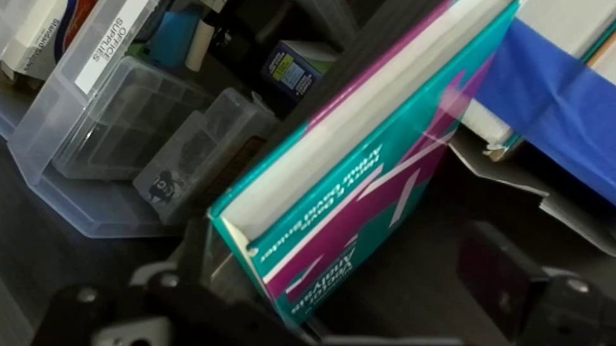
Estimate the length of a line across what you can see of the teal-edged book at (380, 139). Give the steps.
True size ≈ 15.2 cm
Opposite edges: (247, 273), (519, 2)
Apparent size = √((519 - 247)² + (273 - 2)²) = 384 px
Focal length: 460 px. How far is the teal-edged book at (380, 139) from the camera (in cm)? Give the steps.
Depth = focal length × true size / apparent size = 460 × 15.2 / 384 = 18.2 cm
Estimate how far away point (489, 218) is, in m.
0.48
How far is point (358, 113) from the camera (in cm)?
17.4
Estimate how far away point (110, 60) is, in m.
0.35
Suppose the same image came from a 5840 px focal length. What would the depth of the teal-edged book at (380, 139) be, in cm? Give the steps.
Depth = focal length × true size / apparent size = 5840 × 15.2 / 384 = 231.2 cm
